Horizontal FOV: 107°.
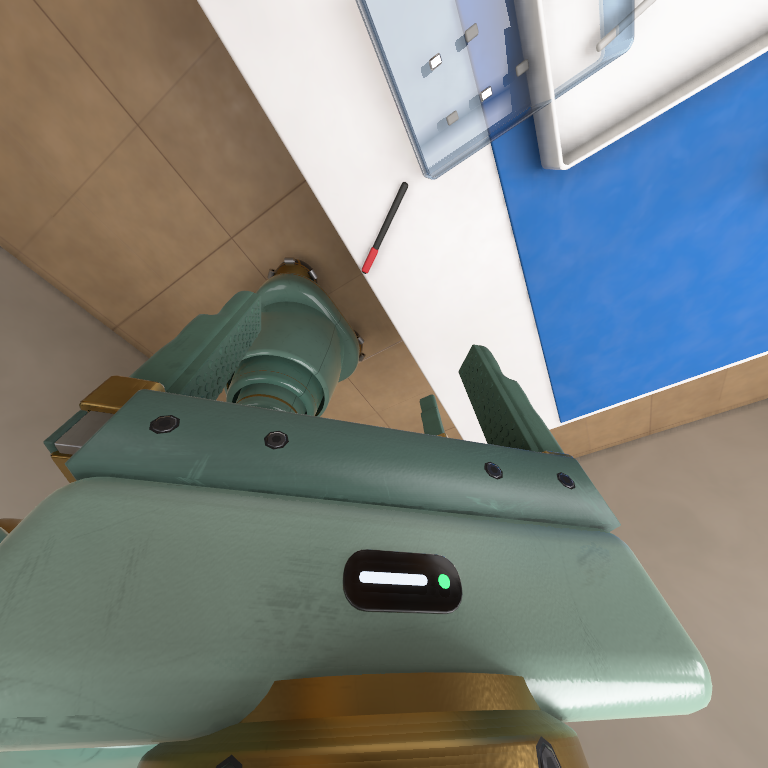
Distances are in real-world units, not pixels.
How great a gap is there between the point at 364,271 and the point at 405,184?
12.8cm

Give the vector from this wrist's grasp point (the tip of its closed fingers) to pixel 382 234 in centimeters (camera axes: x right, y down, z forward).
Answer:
(0.5, -19.6, 26.5)

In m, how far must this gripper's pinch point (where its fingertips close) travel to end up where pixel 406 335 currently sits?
0.390

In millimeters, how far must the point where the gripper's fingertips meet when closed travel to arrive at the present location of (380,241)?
331

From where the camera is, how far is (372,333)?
133.0cm

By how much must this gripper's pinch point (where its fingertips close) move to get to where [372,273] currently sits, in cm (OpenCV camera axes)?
(-1.1, -15.5, 30.8)

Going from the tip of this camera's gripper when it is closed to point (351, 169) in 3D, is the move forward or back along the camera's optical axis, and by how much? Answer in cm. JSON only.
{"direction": "forward", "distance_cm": 22.3}

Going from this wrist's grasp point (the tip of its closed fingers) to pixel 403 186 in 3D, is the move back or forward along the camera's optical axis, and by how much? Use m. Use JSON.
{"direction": "forward", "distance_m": 0.230}

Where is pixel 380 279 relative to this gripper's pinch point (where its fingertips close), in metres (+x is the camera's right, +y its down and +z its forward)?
(0.001, -0.148, 0.314)

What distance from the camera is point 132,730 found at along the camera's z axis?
0.029 meters

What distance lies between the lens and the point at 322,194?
0.390 m

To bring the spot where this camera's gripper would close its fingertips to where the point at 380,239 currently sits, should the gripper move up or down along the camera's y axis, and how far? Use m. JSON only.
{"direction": "up", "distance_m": 0.191}

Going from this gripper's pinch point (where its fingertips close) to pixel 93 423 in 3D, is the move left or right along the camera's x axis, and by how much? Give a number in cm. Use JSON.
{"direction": "left", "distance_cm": 5.6}

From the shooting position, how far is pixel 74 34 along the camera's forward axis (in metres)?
0.748

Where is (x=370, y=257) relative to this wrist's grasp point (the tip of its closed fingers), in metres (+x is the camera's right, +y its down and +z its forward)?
(-0.014, -0.170, 0.284)

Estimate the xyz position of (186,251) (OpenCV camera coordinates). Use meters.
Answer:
(-0.762, -0.511, 1.084)

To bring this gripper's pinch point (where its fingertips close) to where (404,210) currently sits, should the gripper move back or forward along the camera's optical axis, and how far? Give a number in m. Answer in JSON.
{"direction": "forward", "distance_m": 0.254}

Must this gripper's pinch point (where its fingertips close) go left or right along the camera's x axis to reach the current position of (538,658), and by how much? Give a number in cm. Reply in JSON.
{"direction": "right", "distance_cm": 3.0}
